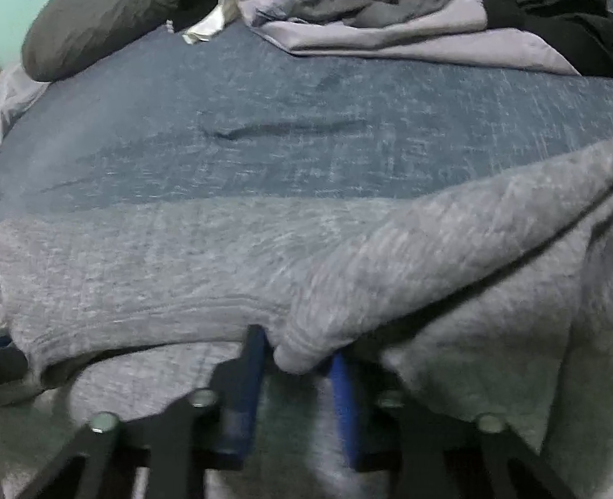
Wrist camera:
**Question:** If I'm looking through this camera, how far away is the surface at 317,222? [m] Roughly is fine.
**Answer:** 0.14

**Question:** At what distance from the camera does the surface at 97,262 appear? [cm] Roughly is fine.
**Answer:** 16

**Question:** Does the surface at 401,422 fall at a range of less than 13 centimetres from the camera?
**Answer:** Yes.

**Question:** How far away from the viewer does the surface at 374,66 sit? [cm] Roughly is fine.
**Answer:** 25

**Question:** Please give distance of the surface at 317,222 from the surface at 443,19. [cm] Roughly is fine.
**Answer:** 23

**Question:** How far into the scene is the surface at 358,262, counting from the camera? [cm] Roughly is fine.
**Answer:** 10

